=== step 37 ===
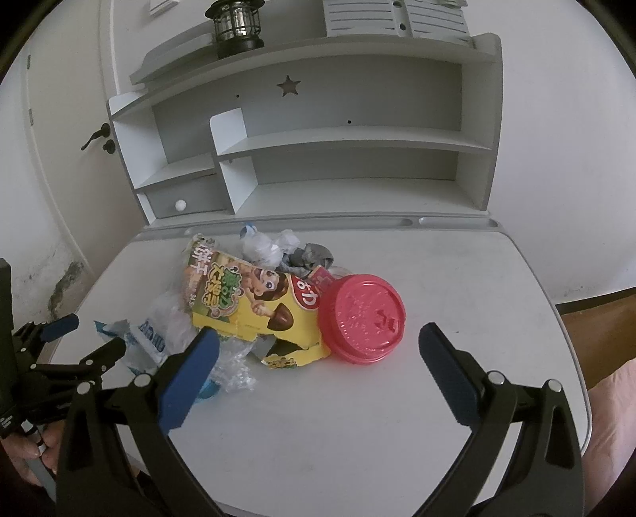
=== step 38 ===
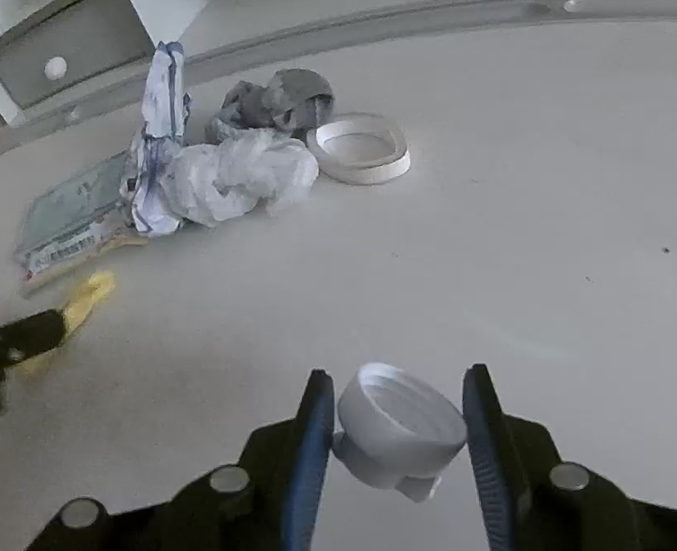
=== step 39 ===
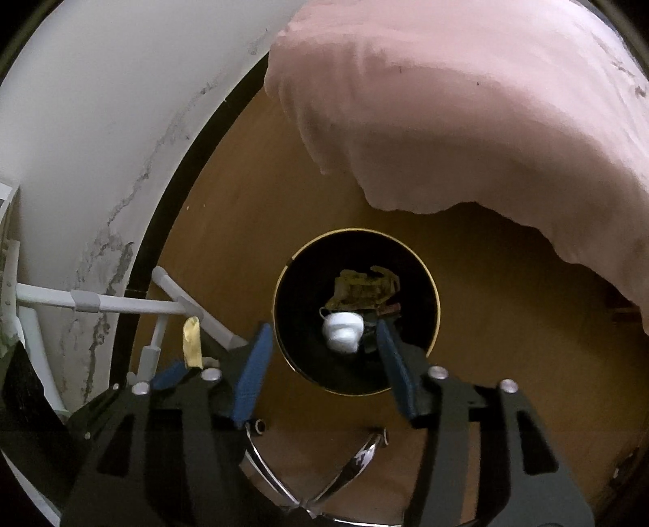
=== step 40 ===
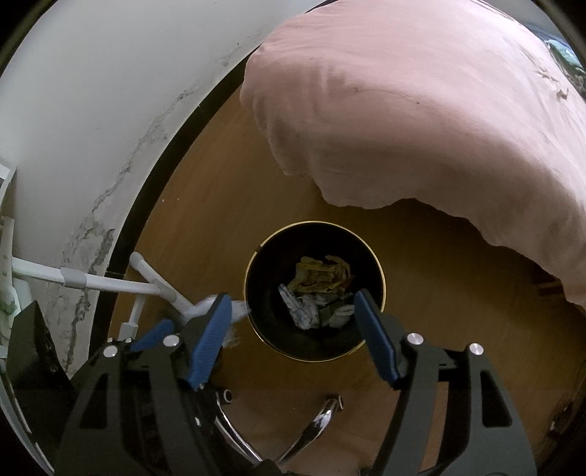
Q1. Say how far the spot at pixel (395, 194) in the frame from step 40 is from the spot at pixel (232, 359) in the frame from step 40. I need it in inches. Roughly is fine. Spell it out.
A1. Twenty-four inches.

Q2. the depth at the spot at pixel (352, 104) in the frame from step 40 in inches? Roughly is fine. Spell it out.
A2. Ten inches.

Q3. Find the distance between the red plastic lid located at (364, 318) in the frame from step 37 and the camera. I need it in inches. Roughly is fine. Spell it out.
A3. Eight inches.

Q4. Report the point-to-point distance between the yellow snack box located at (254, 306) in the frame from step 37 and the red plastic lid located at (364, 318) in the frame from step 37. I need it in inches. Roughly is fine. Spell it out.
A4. Four inches.

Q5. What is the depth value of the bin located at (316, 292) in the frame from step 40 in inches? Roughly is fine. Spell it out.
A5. Twenty-one inches.

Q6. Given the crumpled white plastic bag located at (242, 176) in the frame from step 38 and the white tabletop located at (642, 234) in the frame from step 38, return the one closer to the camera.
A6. The white tabletop.

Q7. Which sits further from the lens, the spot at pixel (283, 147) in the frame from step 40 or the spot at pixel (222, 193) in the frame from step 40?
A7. The spot at pixel (222, 193) in the frame from step 40.

